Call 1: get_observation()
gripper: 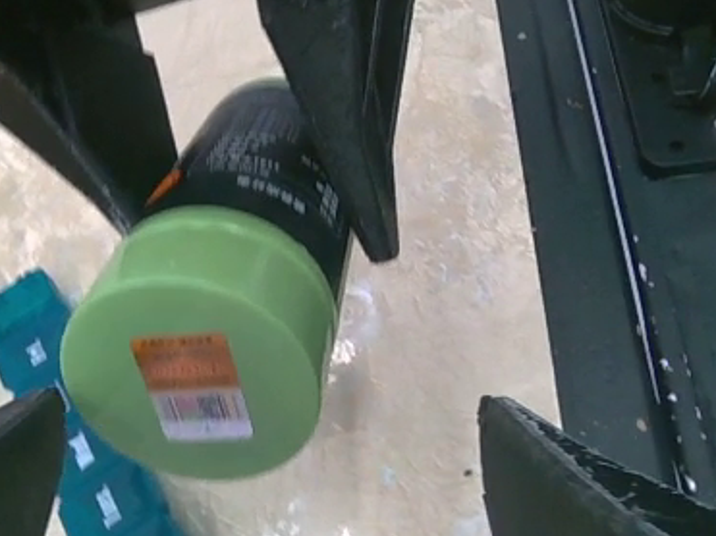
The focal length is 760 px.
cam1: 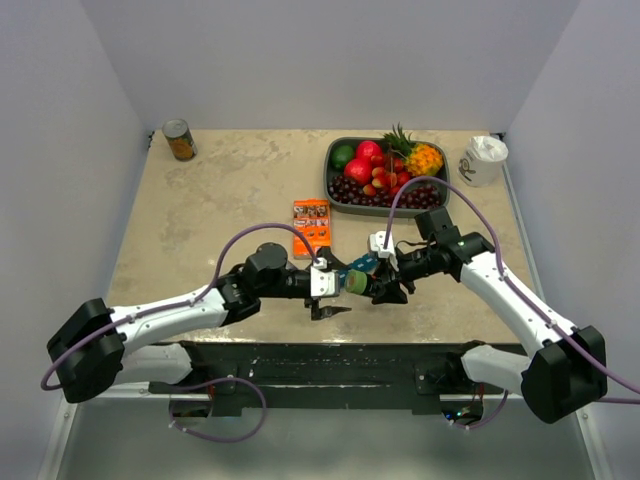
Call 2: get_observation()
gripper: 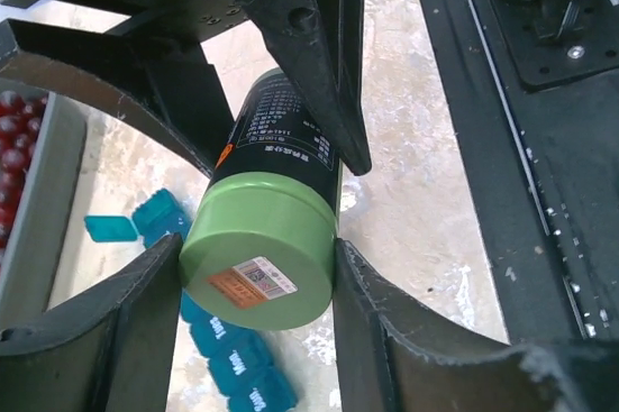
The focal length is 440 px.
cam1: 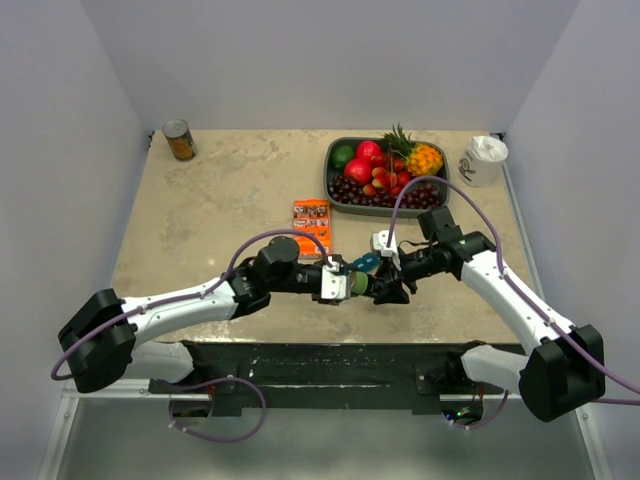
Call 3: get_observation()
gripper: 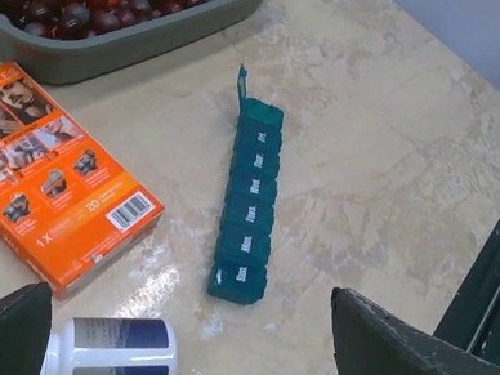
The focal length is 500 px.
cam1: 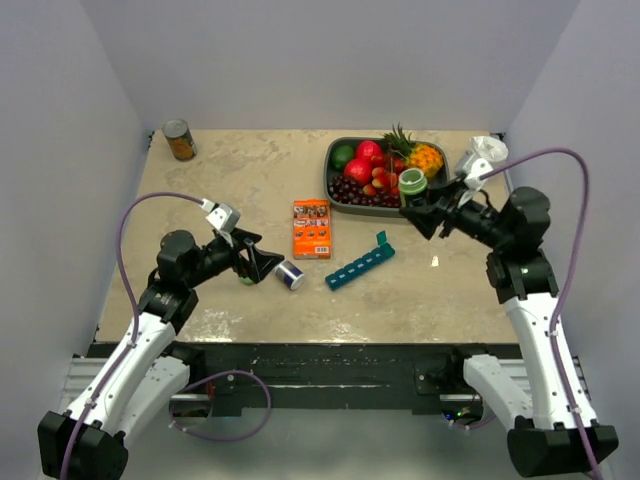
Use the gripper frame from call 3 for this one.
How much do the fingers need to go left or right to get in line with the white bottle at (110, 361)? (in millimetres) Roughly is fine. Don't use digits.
fifty-two millimetres to the left

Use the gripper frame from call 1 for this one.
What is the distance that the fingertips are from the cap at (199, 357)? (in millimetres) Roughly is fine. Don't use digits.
twenty-two millimetres

